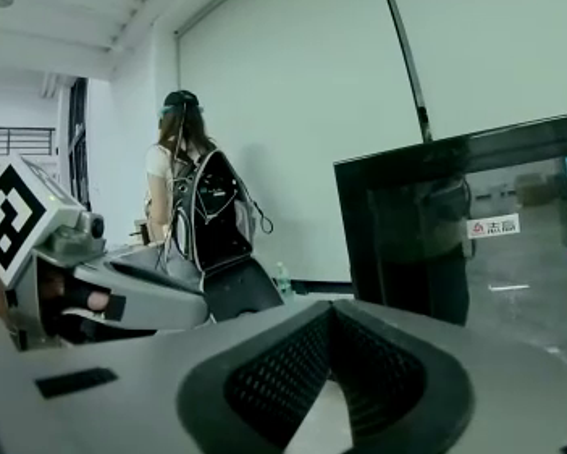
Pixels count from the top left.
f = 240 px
Question: how far between point x=414, y=238 and the fridge at x=511, y=243
Reply in plain English.
Answer: Between point x=414, y=238 and the fridge at x=511, y=243, the distance is 108 mm.

Question: Check which of the fridge at x=511, y=243 and point x=289, y=50 is farther from the camera. Reply in plain English.
Answer: Ranking the fridge at x=511, y=243 and point x=289, y=50 by depth, the farther comes out as point x=289, y=50.

Question: Can you measure point x=338, y=230 to point x=414, y=89? Reply in plain English.
Answer: Straight-line distance, point x=338, y=230 to point x=414, y=89: 768 mm.

Question: Given point x=414, y=89 and point x=110, y=121, return the one closer to the camera. Reply in plain English.
Answer: Looking at point x=414, y=89 and point x=110, y=121, what sits nearer the lens is point x=414, y=89.

